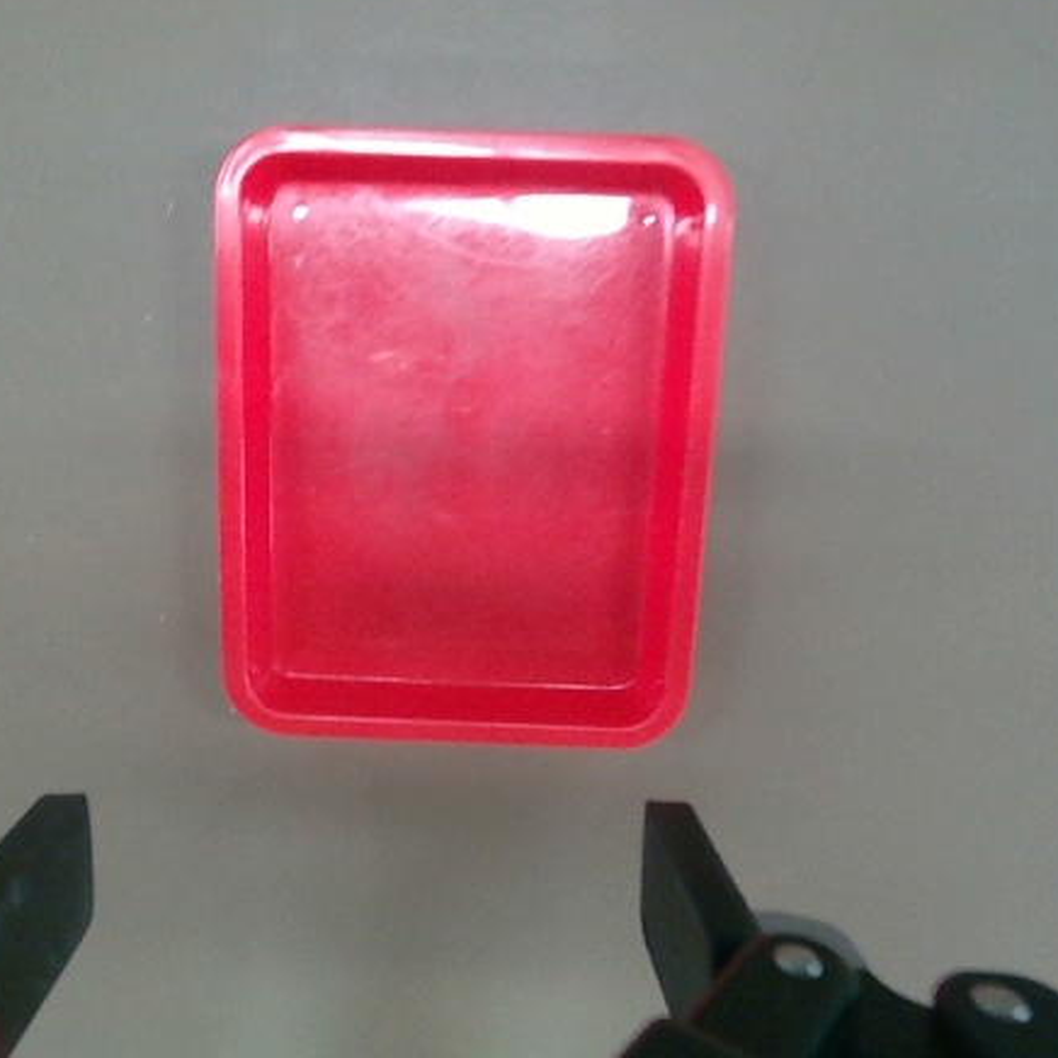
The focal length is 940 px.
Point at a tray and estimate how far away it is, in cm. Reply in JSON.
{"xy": [471, 319], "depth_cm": 51.5}
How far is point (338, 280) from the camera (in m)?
0.513
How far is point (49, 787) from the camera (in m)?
0.583
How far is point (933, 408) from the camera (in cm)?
52.0
